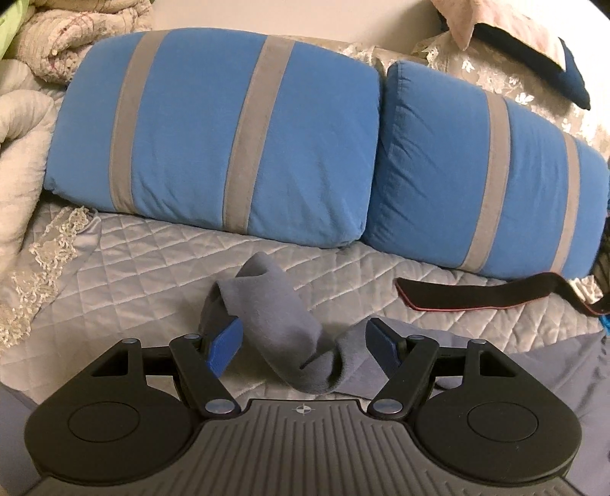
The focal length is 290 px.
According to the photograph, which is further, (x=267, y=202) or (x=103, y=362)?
(x=267, y=202)

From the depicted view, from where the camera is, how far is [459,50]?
393mm

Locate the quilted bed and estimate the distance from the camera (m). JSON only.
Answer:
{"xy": [126, 267], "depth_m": 0.352}

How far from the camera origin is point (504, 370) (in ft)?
0.22

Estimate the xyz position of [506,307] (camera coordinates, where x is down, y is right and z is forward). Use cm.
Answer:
(8.3, 33.8, 37.8)

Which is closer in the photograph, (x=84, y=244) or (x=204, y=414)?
(x=204, y=414)

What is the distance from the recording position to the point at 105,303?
29.3 cm

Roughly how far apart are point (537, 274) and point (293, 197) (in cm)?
46.1

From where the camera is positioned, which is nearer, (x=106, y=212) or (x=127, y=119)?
(x=127, y=119)

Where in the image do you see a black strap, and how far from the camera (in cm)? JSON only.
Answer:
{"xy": [477, 293], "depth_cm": 39.4}

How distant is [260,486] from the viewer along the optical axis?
0.04m

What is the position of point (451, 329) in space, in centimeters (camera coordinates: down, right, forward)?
(10.0, 20.7, 34.7)

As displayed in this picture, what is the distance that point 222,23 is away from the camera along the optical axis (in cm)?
56.8

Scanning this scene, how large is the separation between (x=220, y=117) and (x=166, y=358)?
0.37m

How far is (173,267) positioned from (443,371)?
36.9cm

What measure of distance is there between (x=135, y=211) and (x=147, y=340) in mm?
260

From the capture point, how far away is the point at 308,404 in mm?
62

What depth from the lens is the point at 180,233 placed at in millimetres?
428

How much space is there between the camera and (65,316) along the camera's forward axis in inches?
10.18
